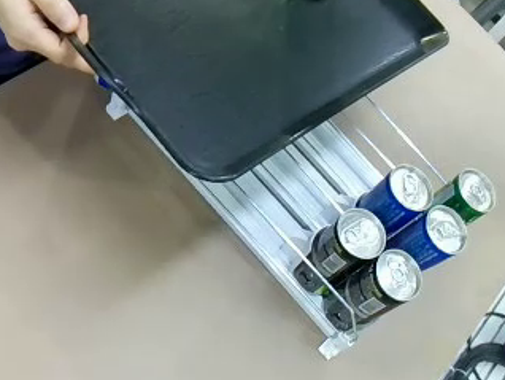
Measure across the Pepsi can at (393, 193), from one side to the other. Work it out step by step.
Actual span ≈ 4.9 cm
Edges: (382, 180), (414, 218)
Apparent span = √((414 - 382)² + (218 - 180)²) = 50 px
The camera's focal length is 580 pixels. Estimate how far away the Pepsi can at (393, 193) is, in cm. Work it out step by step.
Distance from the camera = focal length × actual span / apparent span = 580 × 4.9 / 50 = 56.8 cm
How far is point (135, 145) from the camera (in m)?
0.638
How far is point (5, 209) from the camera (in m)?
0.569
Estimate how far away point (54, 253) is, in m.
0.569
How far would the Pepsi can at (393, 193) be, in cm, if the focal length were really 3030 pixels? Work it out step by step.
Distance from the camera = focal length × actual span / apparent span = 3030 × 4.9 / 50 = 296.9 cm
